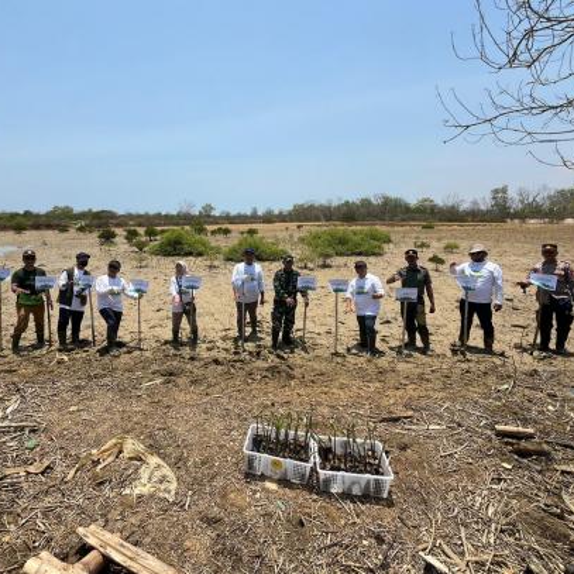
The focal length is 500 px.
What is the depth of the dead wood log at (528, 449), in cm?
437.5
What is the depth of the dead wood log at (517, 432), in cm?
464.5
